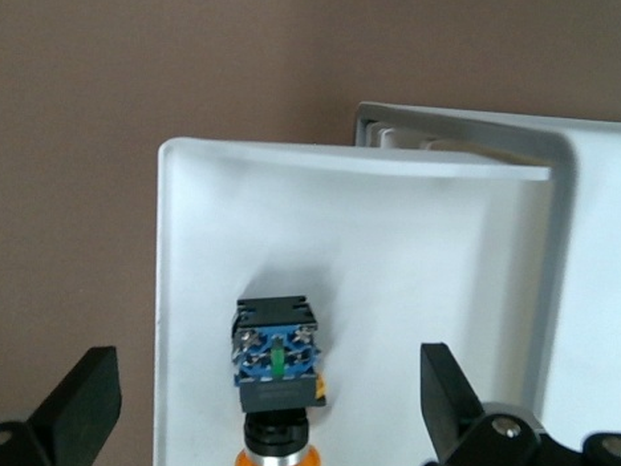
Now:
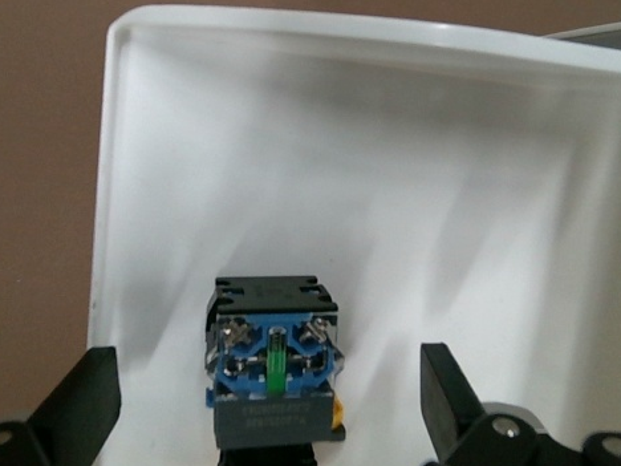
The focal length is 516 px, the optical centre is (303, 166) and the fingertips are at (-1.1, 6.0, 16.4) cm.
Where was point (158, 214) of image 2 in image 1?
[199, 260]
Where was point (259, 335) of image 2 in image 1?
[265, 339]
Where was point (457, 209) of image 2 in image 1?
[404, 244]
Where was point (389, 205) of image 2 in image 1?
[356, 246]
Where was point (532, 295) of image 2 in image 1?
[464, 298]
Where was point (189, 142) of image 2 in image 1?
[217, 213]
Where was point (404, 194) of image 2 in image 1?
[365, 238]
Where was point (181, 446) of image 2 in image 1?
[220, 412]
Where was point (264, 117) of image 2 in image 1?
[267, 194]
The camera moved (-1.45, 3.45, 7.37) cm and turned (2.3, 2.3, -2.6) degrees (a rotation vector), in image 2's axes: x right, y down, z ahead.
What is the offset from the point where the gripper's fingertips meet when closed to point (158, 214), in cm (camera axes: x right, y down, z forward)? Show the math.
Match in image 1: (199, 260)
Lens distortion: small
Corrected for the turn = (199, 260) rotated by (-2.3, -2.3, 2.6) degrees = (172, 277)
Parallax in y = 277 − 214 = 63 px
Pixels from centre = 277 − 166 = 111 px
Depth = (focal length × move down − pixels from centre × move ahead) ÷ parallax = (516 × 3.45 − 111 × 7.37) ÷ 63 = (1780.2 − 818.07) ÷ 63 = 962.13 ÷ 63 = 15.3 cm
Right of the camera = (x − centre x) × depth ÷ focal length = (158 − 303) × 15.3 ÷ 516 = -4.3 cm
Down from the camera = (y − centre y) × depth ÷ focal length = (214 − 166) × 15.3 ÷ 516 = 1.4 cm
Offset = (right, down, depth) − fingertips = (-4.3, 1.4, 15.3) − (-1.1, 6.0, 16.4) = (-3.2, -4.6, -1.1) cm
Would closing now pinch that exact spot? no
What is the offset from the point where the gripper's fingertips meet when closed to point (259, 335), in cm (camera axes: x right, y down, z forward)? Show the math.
Match in image 1: (265, 339)
Lens distortion: small
Corrected for the turn = (265, 339) rotated by (-2.3, -2.3, 2.6) degrees = (235, 361)
Parallax in y = 361 − 335 = 26 px
Pixels from centre = 361 − 166 = 195 px
Depth = (focal length × move down − pixels from centre × move ahead) ÷ parallax = (516 × 3.45 − 195 × 7.37) ÷ 26 = (1780.2 − 1437.15) ÷ 26 = 343.05 ÷ 26 = 13.2 cm
Right of the camera = (x − centre x) × depth ÷ focal length = (259 − 303) × 13.2 ÷ 516 = -1.1 cm
Down from the camera = (y − centre y) × depth ÷ focal length = (335 − 166) × 13.2 ÷ 516 = 4.3 cm
Offset = (right, down, depth) − fingertips = (-1.1, 4.3, 13.2) − (-1.1, 6.0, 16.4) = (0.0, -1.7, -3.2) cm
Would closing now pinch that exact spot? no
